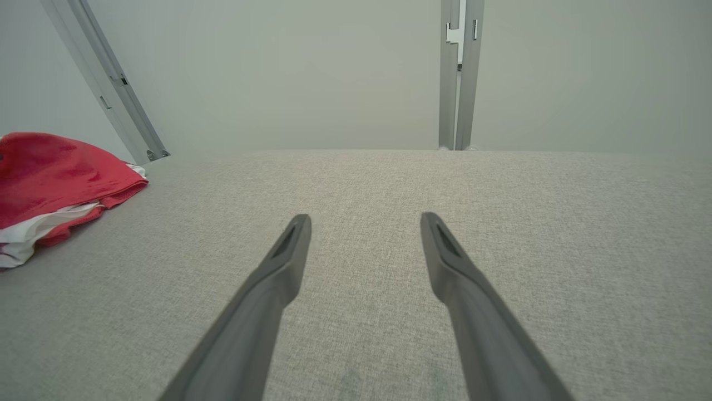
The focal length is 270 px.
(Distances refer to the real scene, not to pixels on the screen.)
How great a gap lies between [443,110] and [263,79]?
46.7cm

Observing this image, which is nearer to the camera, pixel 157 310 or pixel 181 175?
pixel 157 310

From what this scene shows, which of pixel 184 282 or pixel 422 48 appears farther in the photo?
pixel 422 48

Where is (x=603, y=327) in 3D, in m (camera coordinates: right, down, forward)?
(0.144, 0.075, 0.154)

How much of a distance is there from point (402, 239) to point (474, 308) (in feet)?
0.54

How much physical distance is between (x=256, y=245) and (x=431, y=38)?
1.772ft

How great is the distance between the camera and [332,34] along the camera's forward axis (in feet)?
1.99

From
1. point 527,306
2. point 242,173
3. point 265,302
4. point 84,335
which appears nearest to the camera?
point 265,302

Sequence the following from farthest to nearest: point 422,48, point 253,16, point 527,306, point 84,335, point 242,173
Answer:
1. point 253,16
2. point 422,48
3. point 242,173
4. point 84,335
5. point 527,306

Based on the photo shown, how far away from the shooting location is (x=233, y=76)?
73.6 centimetres

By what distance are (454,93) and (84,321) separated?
2.224ft

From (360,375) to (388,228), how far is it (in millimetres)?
122

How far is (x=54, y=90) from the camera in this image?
64.6 cm

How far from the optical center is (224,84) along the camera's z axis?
759 millimetres

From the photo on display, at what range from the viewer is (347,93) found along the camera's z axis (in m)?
0.67

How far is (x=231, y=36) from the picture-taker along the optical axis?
675 millimetres

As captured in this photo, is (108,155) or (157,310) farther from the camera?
(108,155)

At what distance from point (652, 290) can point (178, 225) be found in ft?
1.35

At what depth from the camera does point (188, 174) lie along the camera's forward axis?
16.80 inches

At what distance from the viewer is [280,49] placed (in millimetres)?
659

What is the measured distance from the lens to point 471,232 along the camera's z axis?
0.754 feet

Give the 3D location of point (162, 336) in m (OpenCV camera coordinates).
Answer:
(-0.140, 0.099, 0.193)

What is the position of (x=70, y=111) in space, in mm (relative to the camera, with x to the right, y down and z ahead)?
(-751, -232, 682)
